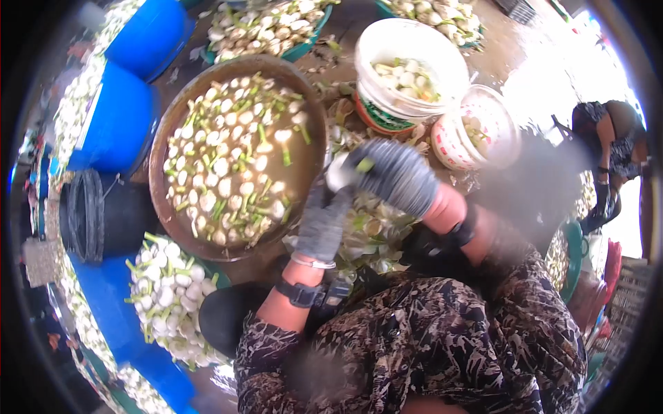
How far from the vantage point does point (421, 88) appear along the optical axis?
1.820 feet

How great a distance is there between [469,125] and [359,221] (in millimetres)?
521

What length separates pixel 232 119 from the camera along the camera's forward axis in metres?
0.562

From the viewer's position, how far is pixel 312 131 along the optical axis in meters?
0.544

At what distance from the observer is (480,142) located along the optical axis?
23.59 inches

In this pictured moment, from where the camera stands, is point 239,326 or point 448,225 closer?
point 448,225

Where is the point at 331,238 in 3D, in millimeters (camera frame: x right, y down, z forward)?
(-2, 37, 283)

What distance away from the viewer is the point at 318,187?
0.322m

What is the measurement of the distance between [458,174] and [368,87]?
50.1cm

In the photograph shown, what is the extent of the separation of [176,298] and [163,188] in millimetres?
378

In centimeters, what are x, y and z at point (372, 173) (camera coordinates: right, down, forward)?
(5.0, -4.7, 26.3)

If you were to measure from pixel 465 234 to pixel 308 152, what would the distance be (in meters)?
0.435

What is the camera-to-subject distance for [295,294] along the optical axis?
10.98 inches

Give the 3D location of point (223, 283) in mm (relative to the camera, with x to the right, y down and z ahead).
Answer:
(-432, 288, 722)

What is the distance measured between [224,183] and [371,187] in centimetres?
47.4

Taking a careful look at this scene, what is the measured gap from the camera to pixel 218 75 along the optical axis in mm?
526

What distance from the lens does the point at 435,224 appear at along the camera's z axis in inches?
10.25

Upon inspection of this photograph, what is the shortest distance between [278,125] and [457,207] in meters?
0.509

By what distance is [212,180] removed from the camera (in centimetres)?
56.0
